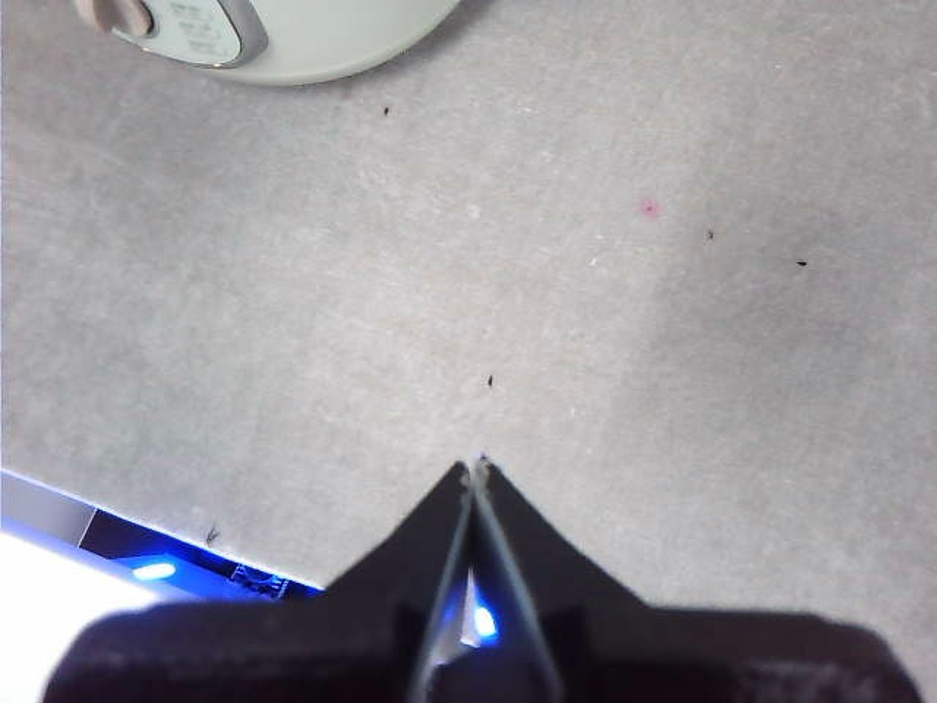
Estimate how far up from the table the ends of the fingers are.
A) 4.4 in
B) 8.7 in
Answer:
B)
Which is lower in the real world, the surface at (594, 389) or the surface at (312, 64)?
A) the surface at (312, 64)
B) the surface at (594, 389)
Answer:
B)
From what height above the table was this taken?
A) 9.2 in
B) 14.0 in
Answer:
B)
